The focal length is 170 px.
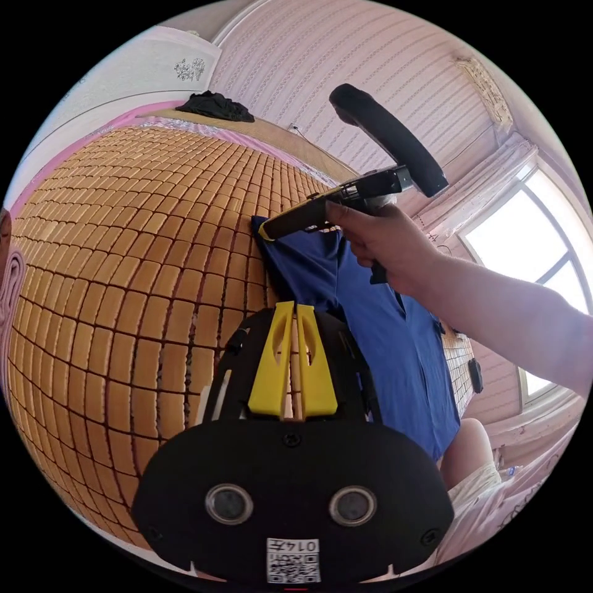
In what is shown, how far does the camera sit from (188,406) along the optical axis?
0.117m

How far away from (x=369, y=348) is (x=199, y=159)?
0.538 m

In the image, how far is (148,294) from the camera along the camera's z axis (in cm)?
13.8

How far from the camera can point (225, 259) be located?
0.208 metres

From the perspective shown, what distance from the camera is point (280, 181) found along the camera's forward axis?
0.412m

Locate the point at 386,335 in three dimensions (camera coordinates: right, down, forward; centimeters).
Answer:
(17.6, 6.6, 31.5)

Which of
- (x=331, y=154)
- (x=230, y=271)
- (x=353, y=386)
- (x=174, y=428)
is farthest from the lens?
(x=331, y=154)

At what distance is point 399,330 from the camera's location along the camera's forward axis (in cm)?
35.1

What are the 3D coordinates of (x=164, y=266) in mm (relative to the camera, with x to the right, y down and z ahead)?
(-151, -40, 160)

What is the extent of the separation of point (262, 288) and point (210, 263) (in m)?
0.073

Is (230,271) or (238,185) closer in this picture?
(230,271)

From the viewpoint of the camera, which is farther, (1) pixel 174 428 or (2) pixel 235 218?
(2) pixel 235 218

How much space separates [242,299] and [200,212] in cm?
16.2

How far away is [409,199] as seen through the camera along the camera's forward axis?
1776 mm

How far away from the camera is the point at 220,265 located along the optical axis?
0.658 ft

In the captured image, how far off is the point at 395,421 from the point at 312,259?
0.312 m

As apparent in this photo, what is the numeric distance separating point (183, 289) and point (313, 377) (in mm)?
164

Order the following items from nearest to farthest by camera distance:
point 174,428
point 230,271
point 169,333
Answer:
point 174,428 → point 169,333 → point 230,271

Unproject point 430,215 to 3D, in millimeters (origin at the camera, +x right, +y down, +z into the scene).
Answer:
(1780, -1165, 1770)

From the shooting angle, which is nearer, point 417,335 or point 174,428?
point 174,428

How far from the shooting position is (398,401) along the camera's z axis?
0.248 metres

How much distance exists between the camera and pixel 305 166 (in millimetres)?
632

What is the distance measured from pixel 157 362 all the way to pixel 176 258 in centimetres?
12.0
